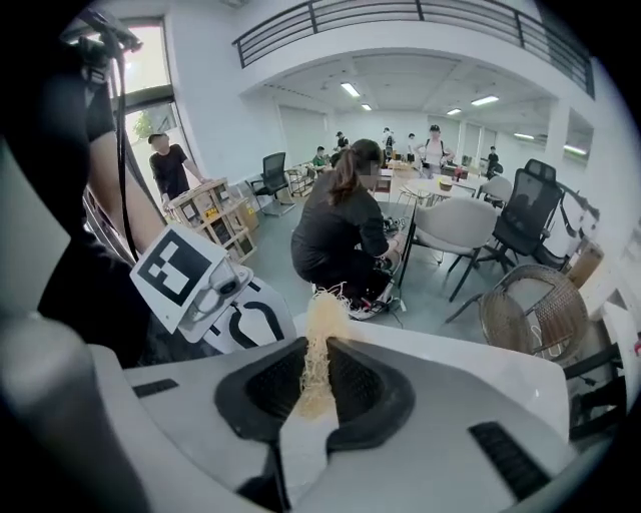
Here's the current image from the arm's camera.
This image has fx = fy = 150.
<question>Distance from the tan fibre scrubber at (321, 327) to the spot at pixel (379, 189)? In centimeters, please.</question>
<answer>277.3</answer>
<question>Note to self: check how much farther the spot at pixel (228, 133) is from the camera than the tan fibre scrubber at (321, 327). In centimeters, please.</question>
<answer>178.9</answer>
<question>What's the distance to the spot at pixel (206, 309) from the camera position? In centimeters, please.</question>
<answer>12.4</answer>
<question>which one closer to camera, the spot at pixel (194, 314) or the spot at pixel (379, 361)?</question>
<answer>spot at pixel (379, 361)</answer>
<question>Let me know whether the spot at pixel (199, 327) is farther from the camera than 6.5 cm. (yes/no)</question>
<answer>Yes.</answer>
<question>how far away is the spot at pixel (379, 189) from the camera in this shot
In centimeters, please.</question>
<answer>235.8</answer>
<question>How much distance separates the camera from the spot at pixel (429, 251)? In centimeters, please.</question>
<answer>132.1</answer>
